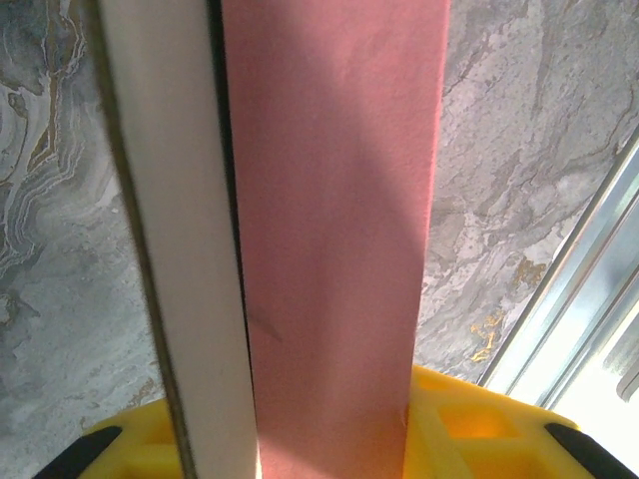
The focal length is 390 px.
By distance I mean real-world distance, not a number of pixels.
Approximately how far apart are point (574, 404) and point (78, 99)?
330mm

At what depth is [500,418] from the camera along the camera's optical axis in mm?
66

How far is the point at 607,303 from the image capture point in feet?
0.754

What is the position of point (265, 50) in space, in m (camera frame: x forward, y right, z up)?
(0.047, -0.007, 0.023)

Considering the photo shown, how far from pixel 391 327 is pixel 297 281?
0.017 meters

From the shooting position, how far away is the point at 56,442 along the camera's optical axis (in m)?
0.231

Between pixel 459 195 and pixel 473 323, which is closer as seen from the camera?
pixel 459 195

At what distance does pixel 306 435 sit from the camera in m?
0.071

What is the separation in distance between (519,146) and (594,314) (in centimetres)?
12.0

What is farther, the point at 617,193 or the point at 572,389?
the point at 572,389

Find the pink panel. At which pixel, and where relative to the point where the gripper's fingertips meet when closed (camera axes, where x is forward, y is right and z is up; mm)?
(334,221), offset (-38, 0, 38)

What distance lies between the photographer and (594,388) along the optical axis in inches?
9.84

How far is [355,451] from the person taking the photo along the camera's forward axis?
7.3cm

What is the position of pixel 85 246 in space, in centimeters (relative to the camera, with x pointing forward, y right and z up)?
(18.9, -11.6, -0.3)

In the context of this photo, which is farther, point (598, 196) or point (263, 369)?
point (598, 196)

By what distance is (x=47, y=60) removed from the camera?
159 mm

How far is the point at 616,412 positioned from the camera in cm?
26.0

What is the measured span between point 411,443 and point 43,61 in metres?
0.193
